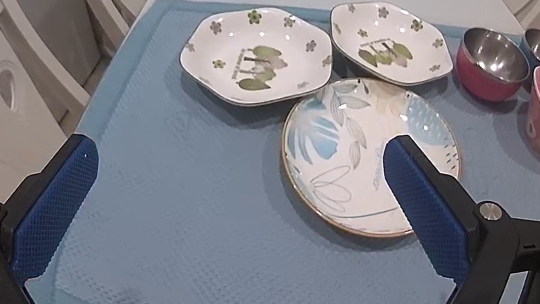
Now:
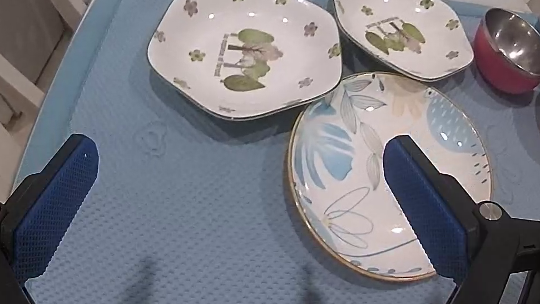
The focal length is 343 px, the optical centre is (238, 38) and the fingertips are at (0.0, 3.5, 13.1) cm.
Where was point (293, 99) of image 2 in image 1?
[290, 94]
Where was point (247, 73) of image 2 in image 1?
[257, 78]
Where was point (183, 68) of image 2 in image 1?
[207, 72]
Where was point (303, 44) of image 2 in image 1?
[304, 57]
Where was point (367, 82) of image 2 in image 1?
[353, 85]
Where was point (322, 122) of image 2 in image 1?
[314, 114]
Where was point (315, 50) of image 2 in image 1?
[313, 62]
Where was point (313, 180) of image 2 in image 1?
[303, 157]
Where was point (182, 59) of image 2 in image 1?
[207, 65]
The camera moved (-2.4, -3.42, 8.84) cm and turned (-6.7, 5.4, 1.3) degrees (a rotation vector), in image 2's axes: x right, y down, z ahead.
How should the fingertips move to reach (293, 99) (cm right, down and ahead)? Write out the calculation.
In image 1: (290, 94)
Lens distortion: small
With the camera's turn undone = (290, 94) rotated by (6.7, -5.4, -1.3) degrees = (258, 52)
Shift in y = 52 - 99 = -47 px
Pixels from centre = 52 - 38 = 14 px
Depth = (focal length · move down - pixels from centre · move ahead) / shift = (343 · (-3.42) - 14 · 8.84) / (-47) = (-1173.06 - 123.76) / (-47) = -1296.82 / (-47) = 27.6 cm
Right of the camera ≈ 4.5 cm
Down from the camera ≈ 5.0 cm
Offset = (right, down, depth) - fingertips = (4.5, 5.0, 27.6) - (0.0, 3.5, 13.1) = (4.5, 1.5, 14.5) cm
If I closed now, would that point be between the fingertips? no
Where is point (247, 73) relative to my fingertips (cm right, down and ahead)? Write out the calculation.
In image 1: (257, 78)
Lens distortion: small
With the camera's turn undone = (257, 78) rotated by (6.7, -5.4, -1.3) degrees = (225, 38)
Shift in y = 38 - 73 = -35 px
Pixels from centre = 38 - 38 = 0 px
Depth = (focal length · move down - pixels from centre · move ahead) / shift = (343 · (-3.42) - 0 · 8.84) / (-35) = (-1173.06 - 0) / (-35) = -1173.06 / (-35) = 33.5 cm
Right of the camera = (x - centre x) · depth / focal length = (247 - 238) · 33.5 / 343 = 0.9 cm
Down from the camera = (y - centre y) · depth / focal length = (73 - 38) · 33.5 / 343 = 3.4 cm
Offset = (right, down, depth) - fingertips = (0.9, 3.4, 33.5) - (0.0, 3.5, 13.1) = (0.9, -0.1, 20.4) cm
If I closed now, would that point be between the fingertips? no
